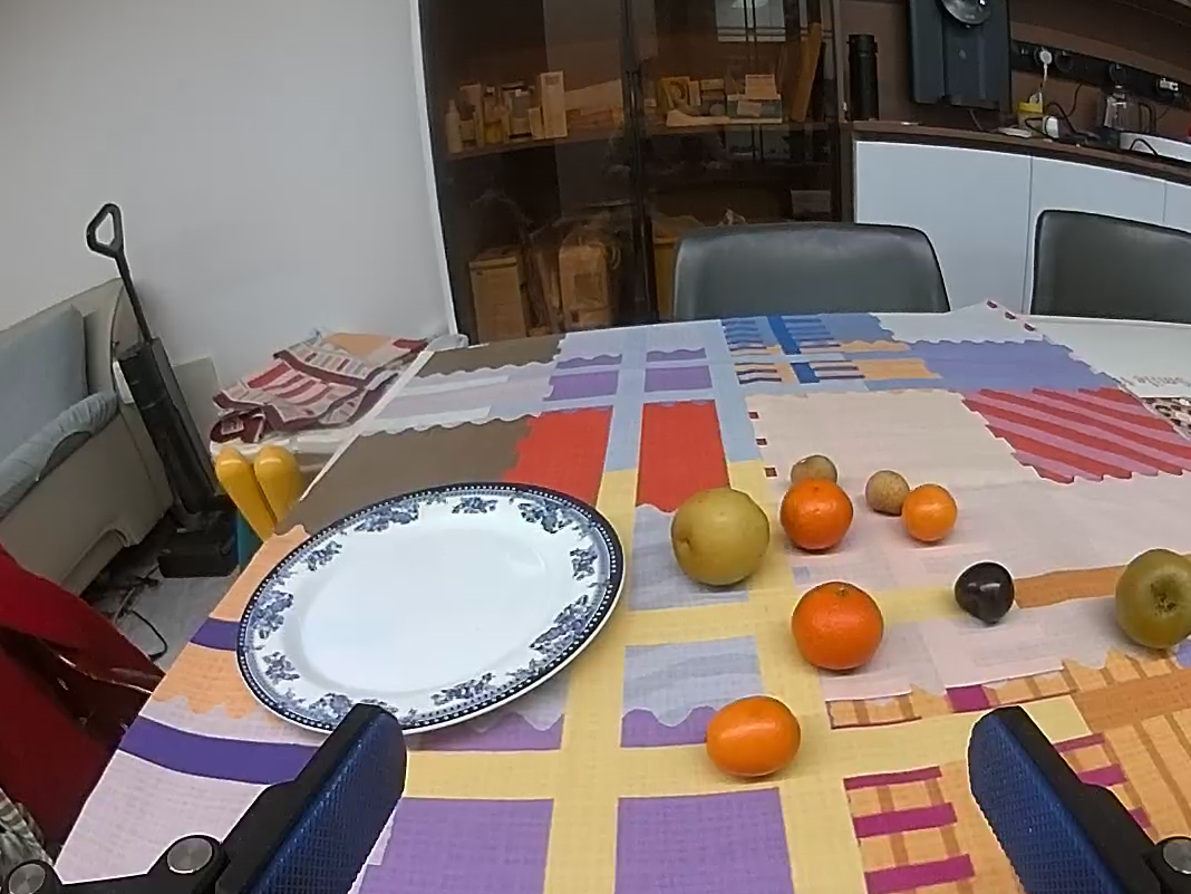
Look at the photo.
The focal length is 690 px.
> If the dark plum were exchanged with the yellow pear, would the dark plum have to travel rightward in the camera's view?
No.
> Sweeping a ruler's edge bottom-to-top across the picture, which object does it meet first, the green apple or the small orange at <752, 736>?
The small orange.
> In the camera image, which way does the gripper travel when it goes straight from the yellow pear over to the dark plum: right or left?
Right.
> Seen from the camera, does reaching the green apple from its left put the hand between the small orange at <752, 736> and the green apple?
Yes.
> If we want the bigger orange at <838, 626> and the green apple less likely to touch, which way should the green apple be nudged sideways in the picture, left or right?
Right.
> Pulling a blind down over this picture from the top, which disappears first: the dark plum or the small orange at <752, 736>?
The dark plum.
